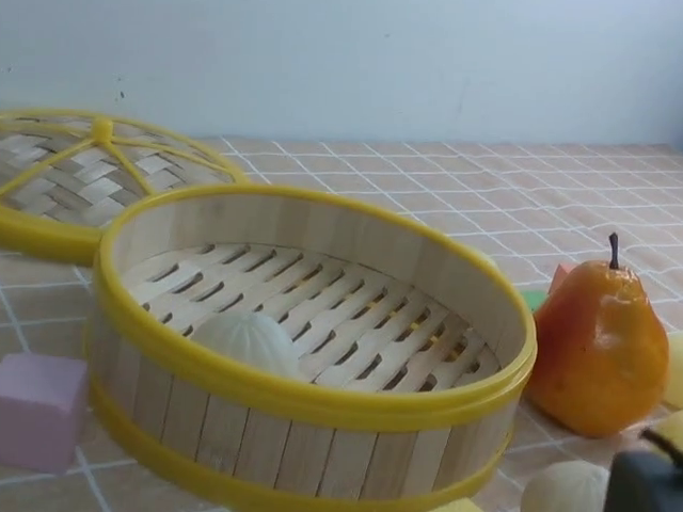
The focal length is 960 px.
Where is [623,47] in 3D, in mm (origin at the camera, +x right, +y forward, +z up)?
(287, 1008, 213)

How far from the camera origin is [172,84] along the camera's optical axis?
779 mm

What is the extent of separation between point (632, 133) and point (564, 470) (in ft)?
2.41

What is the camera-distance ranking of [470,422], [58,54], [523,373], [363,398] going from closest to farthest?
[363,398] → [470,422] → [523,373] → [58,54]

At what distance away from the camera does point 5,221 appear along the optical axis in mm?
556

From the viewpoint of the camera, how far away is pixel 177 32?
0.76 m

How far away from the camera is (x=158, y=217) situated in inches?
20.23

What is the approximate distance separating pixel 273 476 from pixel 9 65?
1.468ft

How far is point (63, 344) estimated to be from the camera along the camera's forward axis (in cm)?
48.0

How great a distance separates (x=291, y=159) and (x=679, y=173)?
1.507ft

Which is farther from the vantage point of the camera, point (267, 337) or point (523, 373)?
point (523, 373)

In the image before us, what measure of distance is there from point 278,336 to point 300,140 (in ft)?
1.55

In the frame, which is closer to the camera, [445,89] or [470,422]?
[470,422]

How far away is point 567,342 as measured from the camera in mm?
491

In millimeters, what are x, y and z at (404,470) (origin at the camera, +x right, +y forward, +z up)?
(26, 398, -89)

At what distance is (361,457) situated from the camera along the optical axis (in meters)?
0.39

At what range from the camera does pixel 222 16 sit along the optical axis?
0.77 m

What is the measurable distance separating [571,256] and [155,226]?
361 millimetres

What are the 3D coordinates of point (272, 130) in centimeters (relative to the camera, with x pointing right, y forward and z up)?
(-6.1, 84.9, 11.1)

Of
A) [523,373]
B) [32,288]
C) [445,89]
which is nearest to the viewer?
[523,373]

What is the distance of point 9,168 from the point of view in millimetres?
605

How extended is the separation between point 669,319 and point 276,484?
386mm

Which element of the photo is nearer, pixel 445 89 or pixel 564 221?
pixel 564 221
